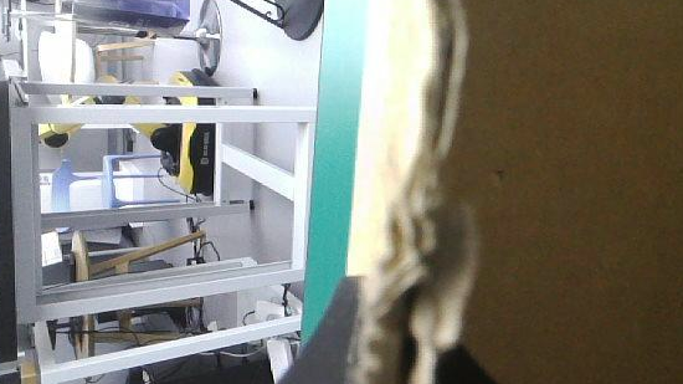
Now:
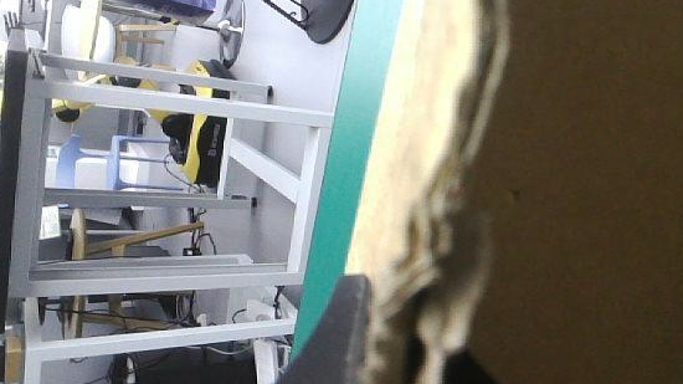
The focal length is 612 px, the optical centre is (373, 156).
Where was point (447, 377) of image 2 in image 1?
on the gripper
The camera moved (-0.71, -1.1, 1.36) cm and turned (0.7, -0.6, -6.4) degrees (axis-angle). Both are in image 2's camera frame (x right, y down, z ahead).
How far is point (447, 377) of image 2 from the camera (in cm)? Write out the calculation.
Match in image 1: it moves with the camera, so can't triangulate
Depth ≈ 8.0 cm
